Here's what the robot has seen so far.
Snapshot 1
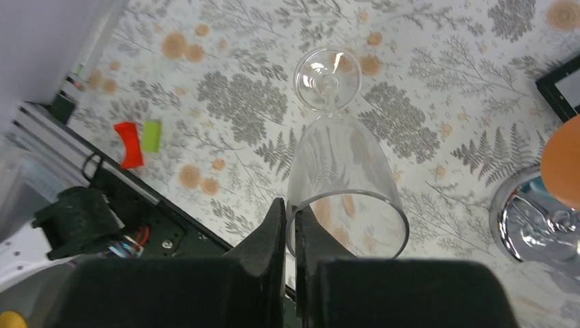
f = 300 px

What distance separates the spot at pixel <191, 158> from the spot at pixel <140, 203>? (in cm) 11.6 centimetres
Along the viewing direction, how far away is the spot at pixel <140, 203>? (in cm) 49.3 centimetres
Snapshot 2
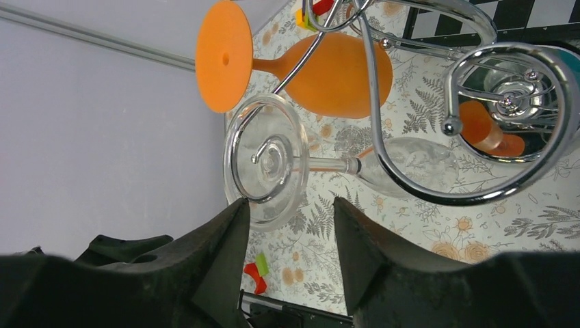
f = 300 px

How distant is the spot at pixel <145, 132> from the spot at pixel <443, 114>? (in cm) 79.1 centimetres
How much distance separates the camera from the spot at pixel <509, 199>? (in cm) 35.5 centimetres
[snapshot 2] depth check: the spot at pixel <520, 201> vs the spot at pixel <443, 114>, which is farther the spot at pixel <443, 114>
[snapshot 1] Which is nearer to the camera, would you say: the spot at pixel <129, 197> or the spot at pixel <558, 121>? the spot at pixel <558, 121>
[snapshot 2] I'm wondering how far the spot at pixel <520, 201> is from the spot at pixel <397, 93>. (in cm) 23.0 centimetres
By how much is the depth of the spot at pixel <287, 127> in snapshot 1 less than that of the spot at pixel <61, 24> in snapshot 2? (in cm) 29.8 centimetres
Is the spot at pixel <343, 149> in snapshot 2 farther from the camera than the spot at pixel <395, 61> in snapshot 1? yes
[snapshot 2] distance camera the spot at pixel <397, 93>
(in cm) 47.8 centimetres
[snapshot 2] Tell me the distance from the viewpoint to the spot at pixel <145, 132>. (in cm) 86.9 centimetres
